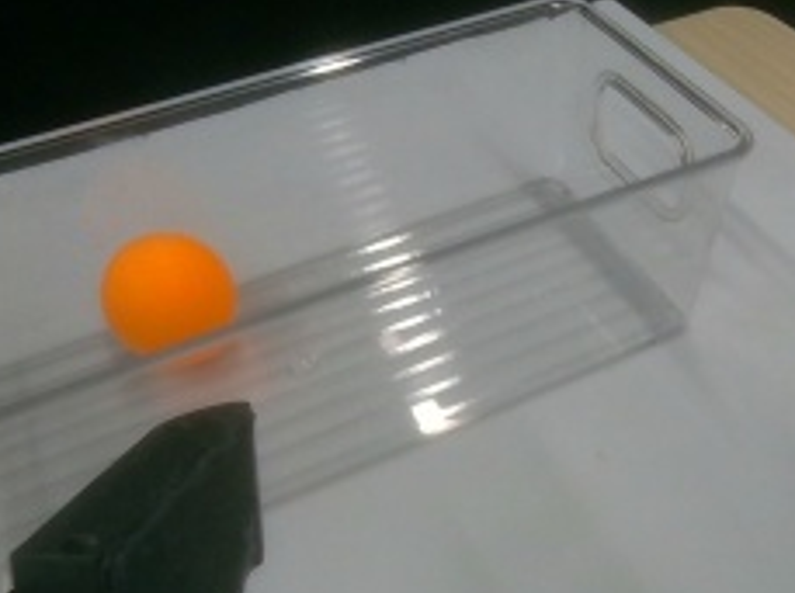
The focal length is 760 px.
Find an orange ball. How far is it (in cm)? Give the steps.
Location: (168, 289)
Endpoints: (106, 312), (226, 266)
Size in the image = √((226 - 106)² + (312 - 266)²) = 129 px
Actual size ≈ 3.8 cm
Distance = focal length · actual size / size in the image = 760 · 3.8 / 129 = 22.4 cm
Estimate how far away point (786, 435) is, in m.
0.234
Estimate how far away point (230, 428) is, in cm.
8.4
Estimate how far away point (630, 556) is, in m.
0.210
